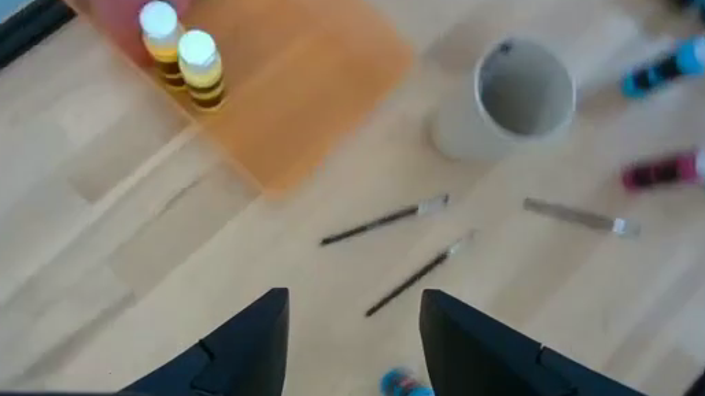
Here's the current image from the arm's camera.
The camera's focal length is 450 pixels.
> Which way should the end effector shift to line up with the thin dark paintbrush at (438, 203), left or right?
Easy: right.
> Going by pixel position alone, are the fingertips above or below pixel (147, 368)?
The fingertips appear above pixel (147, 368) in the image.
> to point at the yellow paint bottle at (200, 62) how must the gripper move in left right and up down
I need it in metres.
0.094 m left and 0.061 m up.
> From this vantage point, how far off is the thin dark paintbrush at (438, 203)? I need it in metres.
About 0.454 m.
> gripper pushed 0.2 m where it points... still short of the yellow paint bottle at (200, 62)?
yes
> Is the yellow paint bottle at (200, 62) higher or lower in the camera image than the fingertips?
The yellow paint bottle at (200, 62) is higher in the camera image.
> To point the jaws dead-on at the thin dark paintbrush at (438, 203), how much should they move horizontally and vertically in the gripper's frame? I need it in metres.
You'd move 0.117 m right and 0.074 m down.
